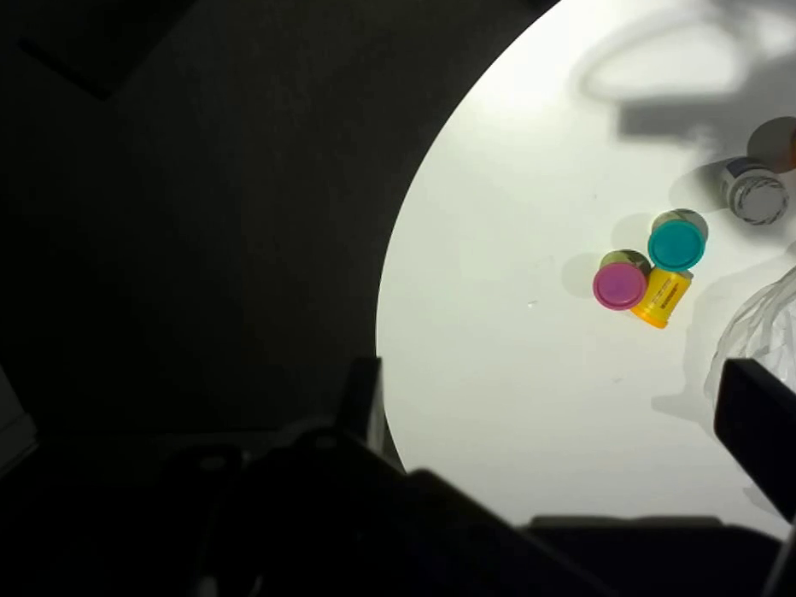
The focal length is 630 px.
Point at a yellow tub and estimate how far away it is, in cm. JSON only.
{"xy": [664, 291], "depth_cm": 62.8}
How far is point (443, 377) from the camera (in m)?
0.786
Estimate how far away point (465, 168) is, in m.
0.670
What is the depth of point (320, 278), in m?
1.718
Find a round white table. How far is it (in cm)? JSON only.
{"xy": [517, 410], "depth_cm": 77.8}
